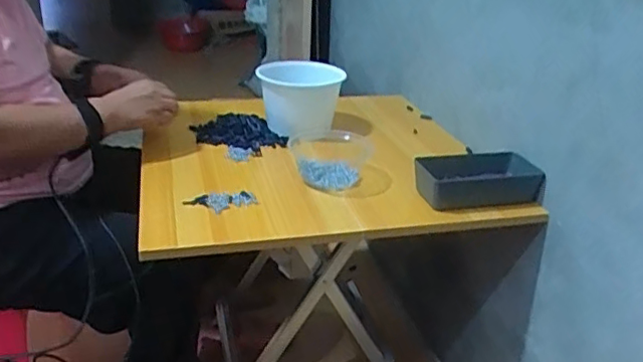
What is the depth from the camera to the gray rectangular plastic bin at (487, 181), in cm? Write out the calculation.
Edge pixels: (416, 184), (545, 175)
Real size across the line of sight ≈ 20.2 cm
Apparent size = √((545 − 416)² + (184 − 175)²) = 129 px
Focal length ≈ 580 px
Depth = focal length × real size / apparent size = 580 × 20.2 / 129 = 90.8 cm
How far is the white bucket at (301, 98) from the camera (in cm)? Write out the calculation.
Edge pixels: (254, 74), (347, 75)
Real size across the line of sight ≈ 17.9 cm
Apparent size = √((347 − 254)² + (75 − 74)²) = 93 px
Depth = focal length × real size / apparent size = 580 × 17.9 / 93 = 111.6 cm
